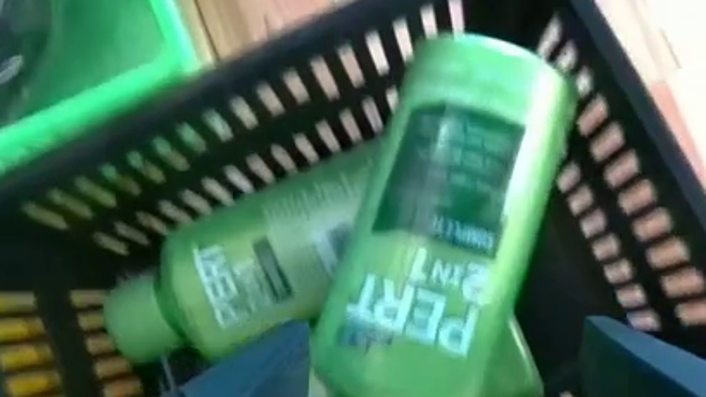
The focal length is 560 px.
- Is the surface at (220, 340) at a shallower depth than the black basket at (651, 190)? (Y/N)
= N
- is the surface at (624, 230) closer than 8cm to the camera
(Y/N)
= N
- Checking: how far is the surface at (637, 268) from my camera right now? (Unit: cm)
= 12.4
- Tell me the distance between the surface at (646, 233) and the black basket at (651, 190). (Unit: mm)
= 11
